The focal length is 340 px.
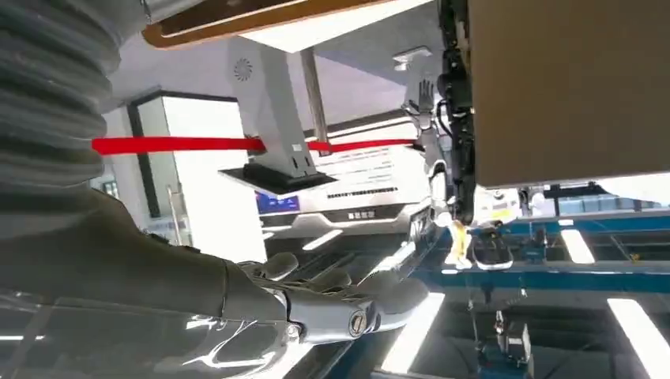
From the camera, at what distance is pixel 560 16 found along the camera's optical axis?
0.647ft

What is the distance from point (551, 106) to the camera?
194 mm

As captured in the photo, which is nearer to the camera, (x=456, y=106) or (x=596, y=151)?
(x=596, y=151)

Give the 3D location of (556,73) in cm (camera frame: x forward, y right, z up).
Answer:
(19.5, 12.7, 6.9)

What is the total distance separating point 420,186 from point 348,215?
6.362 ft

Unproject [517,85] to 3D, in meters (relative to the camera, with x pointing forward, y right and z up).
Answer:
(0.205, 0.110, 0.064)

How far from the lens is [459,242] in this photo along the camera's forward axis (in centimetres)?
204.1

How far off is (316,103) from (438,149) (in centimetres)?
74.3

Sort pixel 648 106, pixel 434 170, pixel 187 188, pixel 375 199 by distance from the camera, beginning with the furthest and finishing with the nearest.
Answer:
pixel 375 199, pixel 187 188, pixel 434 170, pixel 648 106

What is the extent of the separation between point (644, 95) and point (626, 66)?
0.060 feet

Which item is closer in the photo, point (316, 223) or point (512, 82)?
point (512, 82)

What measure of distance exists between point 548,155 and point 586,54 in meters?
0.060

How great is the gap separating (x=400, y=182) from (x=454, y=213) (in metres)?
5.961

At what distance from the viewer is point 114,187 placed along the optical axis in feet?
12.229

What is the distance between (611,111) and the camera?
17.9 centimetres

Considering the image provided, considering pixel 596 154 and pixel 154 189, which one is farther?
pixel 154 189

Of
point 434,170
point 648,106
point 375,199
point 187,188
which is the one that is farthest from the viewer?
point 375,199

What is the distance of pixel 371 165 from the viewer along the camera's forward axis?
8.103m

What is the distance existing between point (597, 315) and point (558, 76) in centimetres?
431.9

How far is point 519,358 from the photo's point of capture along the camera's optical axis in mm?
2014

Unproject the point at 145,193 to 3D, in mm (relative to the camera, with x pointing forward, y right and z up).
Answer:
(3455, -1928, -17)

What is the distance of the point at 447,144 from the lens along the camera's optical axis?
204.7 centimetres

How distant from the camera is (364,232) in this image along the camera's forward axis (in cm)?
844.2
